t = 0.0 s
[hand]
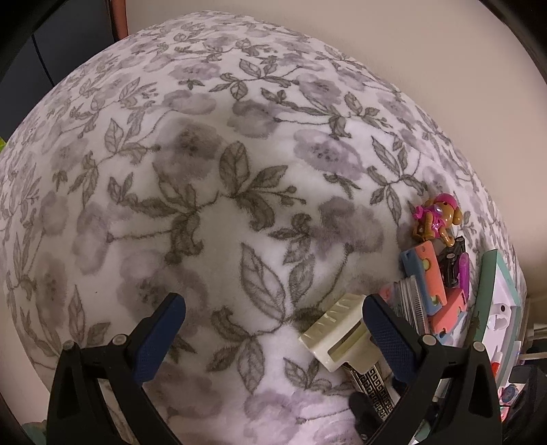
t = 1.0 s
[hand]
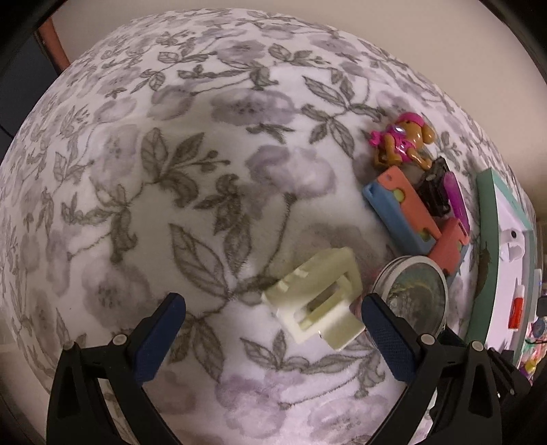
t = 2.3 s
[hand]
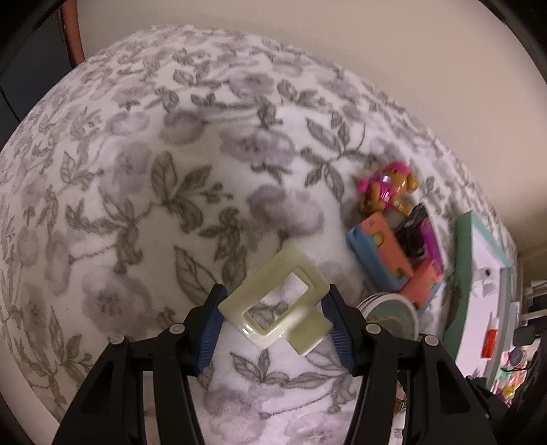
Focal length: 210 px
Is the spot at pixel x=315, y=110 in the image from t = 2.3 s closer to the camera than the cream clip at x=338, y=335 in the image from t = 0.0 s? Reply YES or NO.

NO

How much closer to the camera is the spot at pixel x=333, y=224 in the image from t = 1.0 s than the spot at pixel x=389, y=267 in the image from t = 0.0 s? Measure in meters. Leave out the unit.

0.024

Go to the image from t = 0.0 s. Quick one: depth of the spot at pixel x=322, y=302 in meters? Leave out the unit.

0.150

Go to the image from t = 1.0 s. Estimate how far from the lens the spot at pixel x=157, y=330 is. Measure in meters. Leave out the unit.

0.074

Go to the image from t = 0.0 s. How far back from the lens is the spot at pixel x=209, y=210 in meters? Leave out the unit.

0.155

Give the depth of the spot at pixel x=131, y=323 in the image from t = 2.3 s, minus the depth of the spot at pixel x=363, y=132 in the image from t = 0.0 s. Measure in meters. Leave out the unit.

-0.083

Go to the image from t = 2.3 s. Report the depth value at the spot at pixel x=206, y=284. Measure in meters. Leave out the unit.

0.147

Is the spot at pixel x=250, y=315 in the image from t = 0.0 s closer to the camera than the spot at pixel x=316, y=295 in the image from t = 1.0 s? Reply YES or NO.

NO

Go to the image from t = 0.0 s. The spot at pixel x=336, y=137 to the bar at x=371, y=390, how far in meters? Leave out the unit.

0.236

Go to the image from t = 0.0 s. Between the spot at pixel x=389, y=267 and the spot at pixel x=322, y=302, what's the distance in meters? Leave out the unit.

0.074

